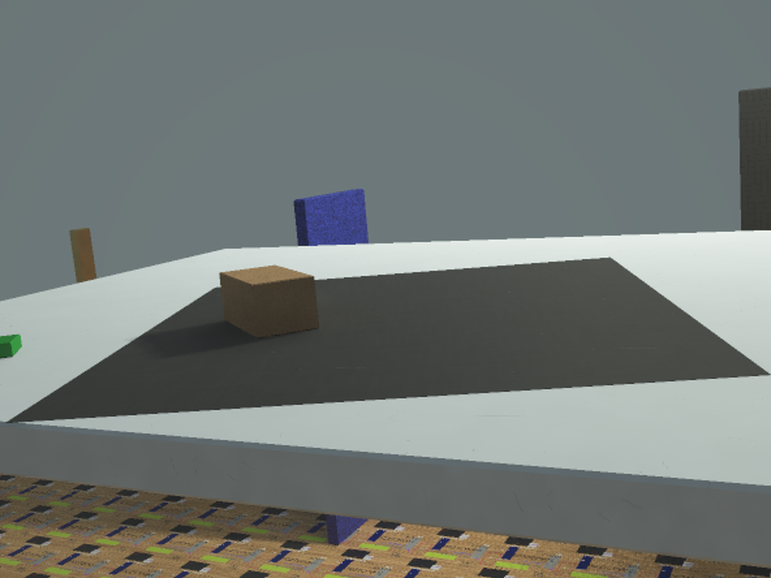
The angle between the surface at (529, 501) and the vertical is 0 deg.
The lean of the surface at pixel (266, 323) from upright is 0 deg.
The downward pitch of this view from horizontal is 9 deg.
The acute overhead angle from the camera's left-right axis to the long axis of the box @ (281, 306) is 66 deg.
